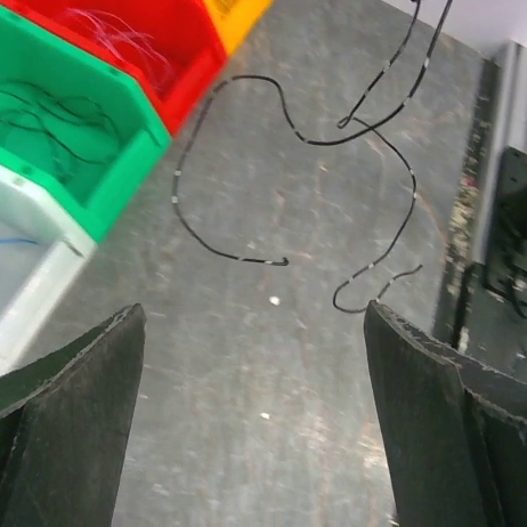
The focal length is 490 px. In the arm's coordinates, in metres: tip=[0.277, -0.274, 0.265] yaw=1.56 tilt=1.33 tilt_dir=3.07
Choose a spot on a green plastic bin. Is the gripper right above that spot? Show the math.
Green plastic bin: at (70, 88)
Spot straight below the gripper: (181, 421)
Gap right in the image ≈ -0.116 m
Gap up in the image ≈ 0.263 m
Image right, in the arm's axes = (cos(yaw), sin(yaw)) = (cos(1.56), sin(1.56)) = (0.011, 1.000)
Image up, in the arm's axes = (-sin(yaw), cos(yaw)) = (-1.000, 0.011)
Move = gap right * image right + gap up * image up = -0.116 * (0.011, 1.000) + 0.263 * (-1.000, 0.011) = (-0.264, -0.113) m
Target = tip + move = (0.277, -0.274) + (-0.264, -0.113) = (0.013, -0.387) m
Distance to move = sqrt((-0.264)^2 + (-0.113)^2) = 0.287 m
Lined up (within 0.02 m)? 0.287 >= 0.02, so no
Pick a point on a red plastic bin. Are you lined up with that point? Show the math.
Red plastic bin: at (137, 22)
Spot straight below the gripper: (181, 421)
Gap right in the image ≈ -0.071 m
Gap up in the image ≈ 0.374 m
Image right, in the arm's axes = (cos(yaw), sin(yaw)) = (cos(1.56), sin(1.56)) = (0.011, 1.000)
Image up, in the arm's axes = (-sin(yaw), cos(yaw)) = (-1.000, 0.011)
Move = gap right * image right + gap up * image up = -0.071 * (0.011, 1.000) + 0.374 * (-1.000, 0.011) = (-0.375, -0.067) m
Target = tip + move = (0.277, -0.274) + (-0.375, -0.067) = (-0.098, -0.341) m
Distance to move = sqrt((-0.375)^2 + (-0.067)^2) = 0.381 m
Lined up (within 0.02 m)? 0.381 >= 0.02, so no
